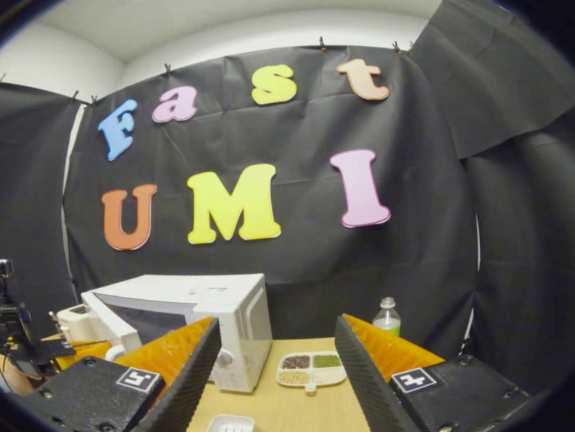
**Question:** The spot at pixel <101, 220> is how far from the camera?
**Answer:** about 33.9 in

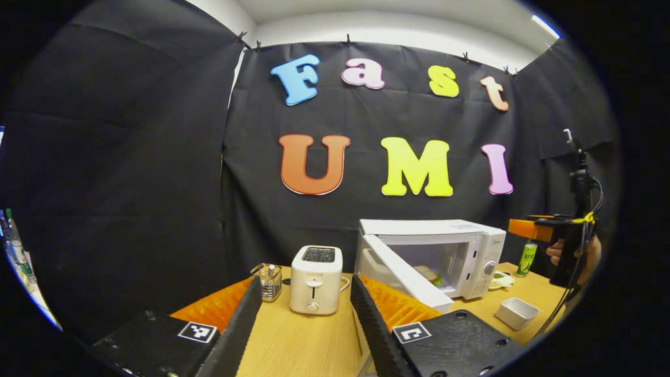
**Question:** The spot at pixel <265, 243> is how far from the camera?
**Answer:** about 35.8 in

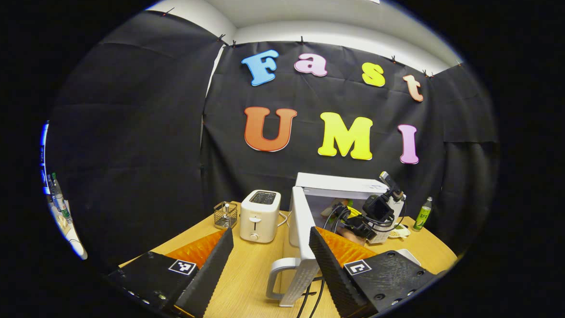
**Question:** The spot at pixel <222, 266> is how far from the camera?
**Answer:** about 3.6 in

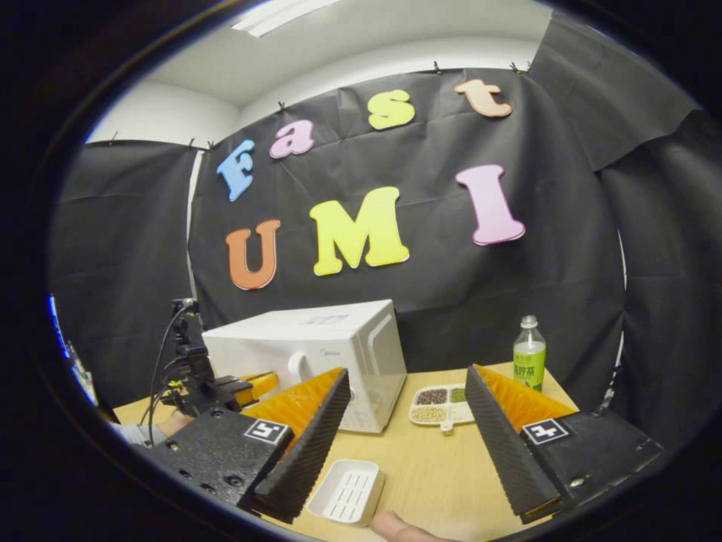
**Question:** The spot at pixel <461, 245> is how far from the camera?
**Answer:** about 26.9 in

